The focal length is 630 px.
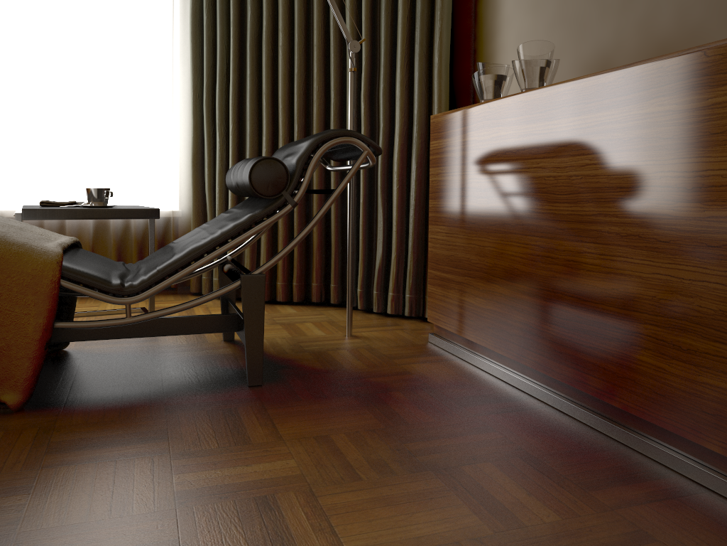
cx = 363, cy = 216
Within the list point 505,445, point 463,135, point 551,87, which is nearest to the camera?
point 505,445

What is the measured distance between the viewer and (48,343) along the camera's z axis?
5.59 feet

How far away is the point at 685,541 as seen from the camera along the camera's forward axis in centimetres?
107

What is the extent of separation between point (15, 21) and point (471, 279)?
276 cm

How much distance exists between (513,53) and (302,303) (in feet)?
5.42

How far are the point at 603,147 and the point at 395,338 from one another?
1.30 m

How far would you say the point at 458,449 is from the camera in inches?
57.1

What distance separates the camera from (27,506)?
1166 mm

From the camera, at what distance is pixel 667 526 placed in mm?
1123

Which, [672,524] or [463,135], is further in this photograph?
[463,135]

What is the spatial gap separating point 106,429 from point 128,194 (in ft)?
7.17

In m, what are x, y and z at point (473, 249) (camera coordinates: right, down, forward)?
(0.38, 0.11, 2.14)

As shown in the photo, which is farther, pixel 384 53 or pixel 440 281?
pixel 384 53

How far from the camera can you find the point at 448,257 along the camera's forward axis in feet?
7.62

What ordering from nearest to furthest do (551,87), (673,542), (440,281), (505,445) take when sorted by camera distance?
(673,542), (505,445), (551,87), (440,281)

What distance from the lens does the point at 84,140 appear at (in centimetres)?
341

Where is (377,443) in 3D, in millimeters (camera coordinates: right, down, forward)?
(33, 535, 1478)

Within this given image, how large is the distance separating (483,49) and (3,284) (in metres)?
2.20

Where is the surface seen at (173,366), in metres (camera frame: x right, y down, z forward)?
(-0.64, 0.50, 2.11)

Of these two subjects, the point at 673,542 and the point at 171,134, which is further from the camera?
the point at 171,134

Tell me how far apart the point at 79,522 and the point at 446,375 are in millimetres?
1220

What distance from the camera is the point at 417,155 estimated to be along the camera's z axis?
9.55 feet

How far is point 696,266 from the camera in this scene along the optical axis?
128cm
